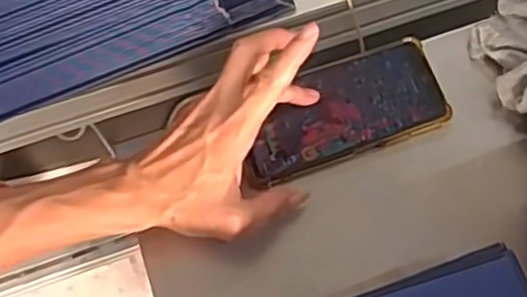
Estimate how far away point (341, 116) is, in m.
0.55
